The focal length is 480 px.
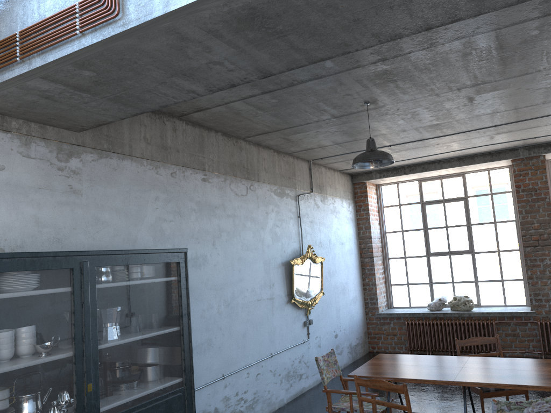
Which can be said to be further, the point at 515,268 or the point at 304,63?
the point at 515,268

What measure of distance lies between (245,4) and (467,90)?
3.90 m

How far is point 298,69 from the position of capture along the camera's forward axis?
178 inches

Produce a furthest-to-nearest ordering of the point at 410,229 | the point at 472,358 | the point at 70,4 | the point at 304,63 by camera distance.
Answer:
the point at 410,229 > the point at 472,358 > the point at 304,63 > the point at 70,4

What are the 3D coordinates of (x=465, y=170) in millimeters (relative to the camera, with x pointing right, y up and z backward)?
(3994, 763, -10018)

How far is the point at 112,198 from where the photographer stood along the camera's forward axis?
15.3 ft

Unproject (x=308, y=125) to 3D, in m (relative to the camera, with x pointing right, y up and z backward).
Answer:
(0.45, 1.10, -6.47)

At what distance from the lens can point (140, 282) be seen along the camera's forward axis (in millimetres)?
4109

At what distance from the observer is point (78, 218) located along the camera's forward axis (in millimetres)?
4306

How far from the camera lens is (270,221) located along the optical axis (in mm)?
7312

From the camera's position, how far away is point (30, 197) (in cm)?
393

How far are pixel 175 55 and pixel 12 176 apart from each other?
1.85 m

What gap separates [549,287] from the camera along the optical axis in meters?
8.74

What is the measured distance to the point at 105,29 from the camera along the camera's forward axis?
2686 millimetres

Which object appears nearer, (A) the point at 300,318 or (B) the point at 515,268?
(A) the point at 300,318

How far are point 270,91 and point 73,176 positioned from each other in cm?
214

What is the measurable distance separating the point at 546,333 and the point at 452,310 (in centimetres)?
169

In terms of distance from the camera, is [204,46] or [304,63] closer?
[204,46]

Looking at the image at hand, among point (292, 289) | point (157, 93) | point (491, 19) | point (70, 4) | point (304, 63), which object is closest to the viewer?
point (70, 4)

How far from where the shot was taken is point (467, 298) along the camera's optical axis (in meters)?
9.55

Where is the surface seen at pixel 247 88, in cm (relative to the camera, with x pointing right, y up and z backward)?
(-29, 122, -494)

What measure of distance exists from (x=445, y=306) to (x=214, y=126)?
654 centimetres

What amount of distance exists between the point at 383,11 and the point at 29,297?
9.46 feet
